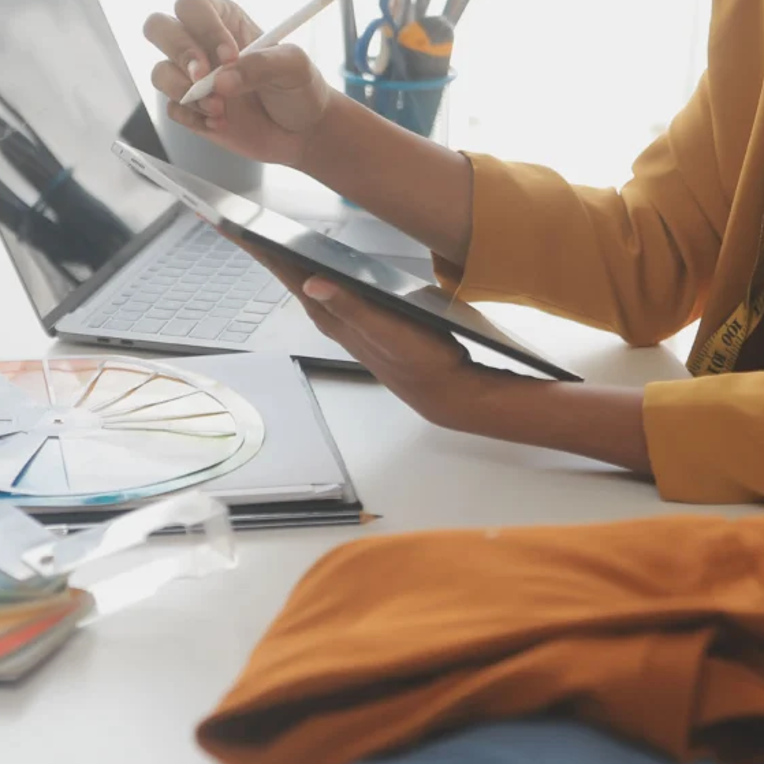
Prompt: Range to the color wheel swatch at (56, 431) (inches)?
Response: 40.7in.

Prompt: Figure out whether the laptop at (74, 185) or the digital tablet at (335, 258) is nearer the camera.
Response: The closer one is the digital tablet.

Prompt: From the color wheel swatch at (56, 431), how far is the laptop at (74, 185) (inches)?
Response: I get 10.1in.

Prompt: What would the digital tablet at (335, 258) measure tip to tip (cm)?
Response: Around 26.9cm, longest side.

